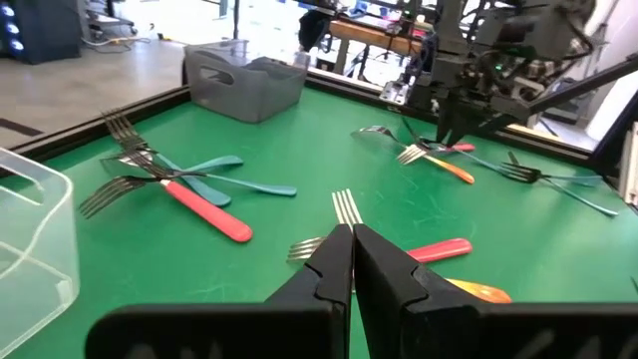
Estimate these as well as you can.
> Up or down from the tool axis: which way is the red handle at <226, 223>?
down
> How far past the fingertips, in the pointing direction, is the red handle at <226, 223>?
6.3 in
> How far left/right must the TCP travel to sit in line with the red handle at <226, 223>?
left: 3.7 in
